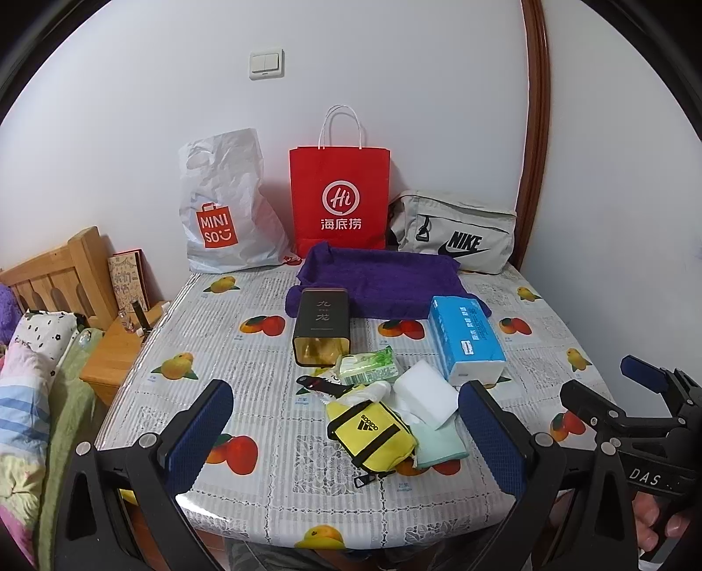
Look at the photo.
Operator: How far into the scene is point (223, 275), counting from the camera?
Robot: 23.7 inches
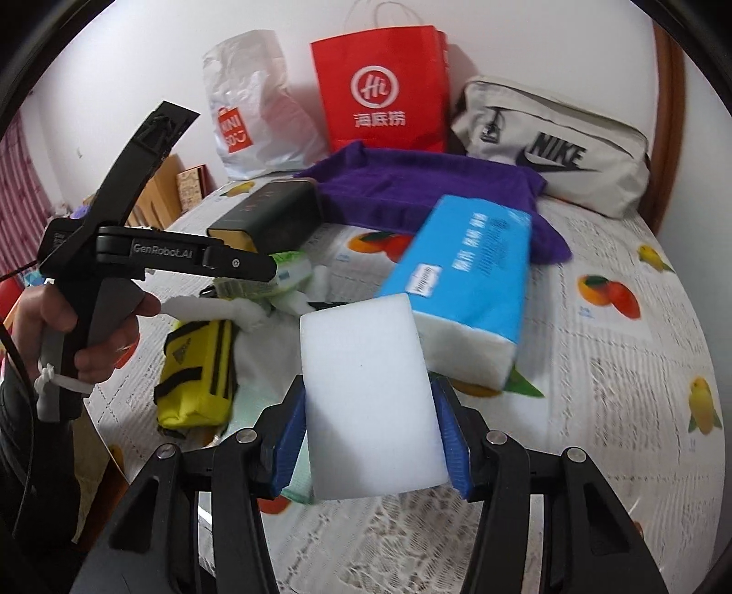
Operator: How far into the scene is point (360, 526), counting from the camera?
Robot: 4.8 inches
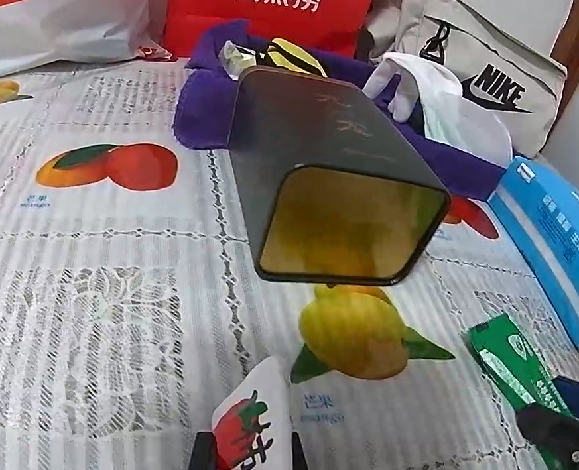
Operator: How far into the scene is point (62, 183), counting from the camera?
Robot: 7.9 inches
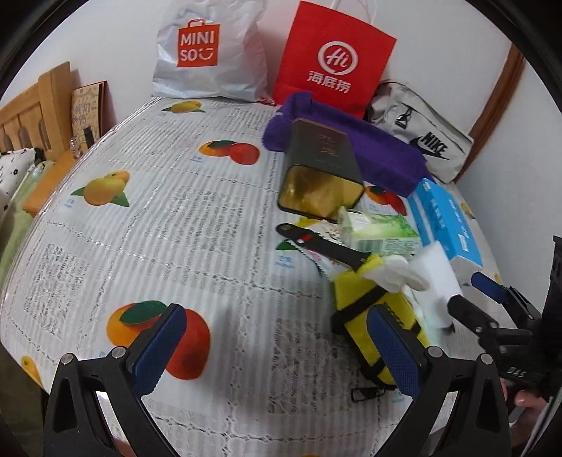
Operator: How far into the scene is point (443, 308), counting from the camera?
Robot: 6.2 inches
